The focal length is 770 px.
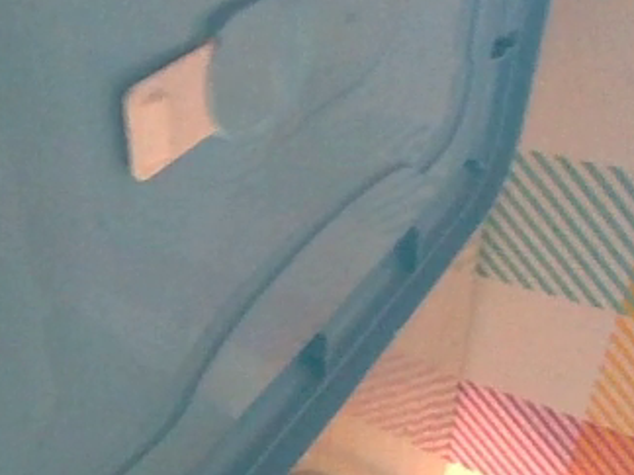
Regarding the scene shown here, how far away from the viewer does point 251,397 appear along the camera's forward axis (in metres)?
0.229

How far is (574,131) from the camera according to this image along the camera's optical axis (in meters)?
0.401

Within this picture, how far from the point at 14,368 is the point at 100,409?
0.032 meters

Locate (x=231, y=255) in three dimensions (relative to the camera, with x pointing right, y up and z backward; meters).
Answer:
(-0.022, -0.004, -0.193)

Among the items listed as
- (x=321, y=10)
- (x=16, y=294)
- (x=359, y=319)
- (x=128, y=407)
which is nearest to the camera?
(x=16, y=294)

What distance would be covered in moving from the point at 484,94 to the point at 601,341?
0.186 m

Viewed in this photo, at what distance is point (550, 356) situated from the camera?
0.482 meters

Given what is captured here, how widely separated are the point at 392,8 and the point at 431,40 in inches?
1.60

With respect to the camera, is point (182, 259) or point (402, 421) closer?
point (182, 259)

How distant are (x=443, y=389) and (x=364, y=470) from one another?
12.2cm

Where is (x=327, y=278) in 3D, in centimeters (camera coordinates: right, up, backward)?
(0.3, -1.4, -25.5)

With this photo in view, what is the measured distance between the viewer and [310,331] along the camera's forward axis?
25.4 cm

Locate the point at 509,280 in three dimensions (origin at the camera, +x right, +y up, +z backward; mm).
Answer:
(110, -26, -466)

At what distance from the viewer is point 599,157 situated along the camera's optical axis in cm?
40.3

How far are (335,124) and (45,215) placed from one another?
11.3 centimetres

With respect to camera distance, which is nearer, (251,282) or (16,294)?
(16,294)

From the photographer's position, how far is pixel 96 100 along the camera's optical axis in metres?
0.133

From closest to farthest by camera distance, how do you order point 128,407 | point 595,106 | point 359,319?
1. point 128,407
2. point 359,319
3. point 595,106

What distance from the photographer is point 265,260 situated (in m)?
0.210

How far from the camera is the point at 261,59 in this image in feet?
0.588

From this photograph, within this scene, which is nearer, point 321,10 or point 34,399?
point 34,399

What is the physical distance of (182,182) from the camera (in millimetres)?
164

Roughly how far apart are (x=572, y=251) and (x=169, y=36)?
1.104ft
